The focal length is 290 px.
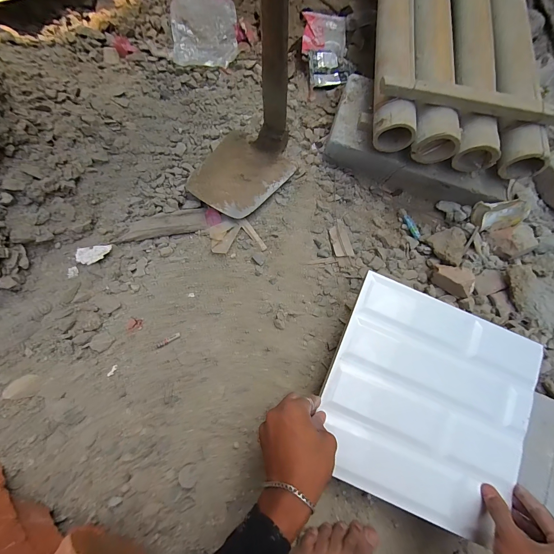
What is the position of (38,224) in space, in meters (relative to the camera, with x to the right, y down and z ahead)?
(-0.352, -0.076, 0.424)

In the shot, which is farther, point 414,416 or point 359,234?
point 359,234

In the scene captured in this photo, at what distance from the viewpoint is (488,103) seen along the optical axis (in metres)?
0.490

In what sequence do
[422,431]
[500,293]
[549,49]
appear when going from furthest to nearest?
[549,49] → [500,293] → [422,431]

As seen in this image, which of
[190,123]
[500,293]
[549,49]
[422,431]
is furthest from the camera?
[549,49]

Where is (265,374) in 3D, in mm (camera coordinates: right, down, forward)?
(-20, 164, 481)

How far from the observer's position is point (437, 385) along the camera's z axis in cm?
42.8

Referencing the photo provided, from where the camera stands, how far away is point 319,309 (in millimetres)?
541

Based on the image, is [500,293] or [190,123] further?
[190,123]

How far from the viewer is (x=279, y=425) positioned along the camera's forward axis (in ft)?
1.102

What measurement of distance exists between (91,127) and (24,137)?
11.7 centimetres

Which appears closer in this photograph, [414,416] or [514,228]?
[414,416]

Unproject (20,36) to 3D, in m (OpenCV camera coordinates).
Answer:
(-0.536, -0.501, 0.602)

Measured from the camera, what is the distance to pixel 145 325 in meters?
0.462

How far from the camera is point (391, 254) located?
59.6 cm

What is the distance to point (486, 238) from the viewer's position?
0.603 metres

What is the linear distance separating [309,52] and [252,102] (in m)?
0.205

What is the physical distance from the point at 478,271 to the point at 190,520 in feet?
2.206

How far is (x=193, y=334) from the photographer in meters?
0.468

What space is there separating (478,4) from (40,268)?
971mm

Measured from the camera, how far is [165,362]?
0.440 m

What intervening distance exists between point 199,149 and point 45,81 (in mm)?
278

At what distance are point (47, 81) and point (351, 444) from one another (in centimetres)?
79.5
